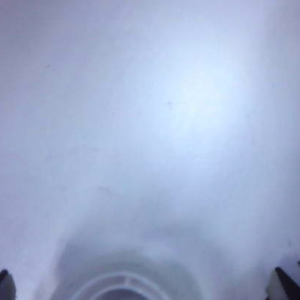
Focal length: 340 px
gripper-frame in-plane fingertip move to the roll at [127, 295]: 0.006 metres to the left, 0.013 metres down.
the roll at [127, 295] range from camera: 0.106 metres.
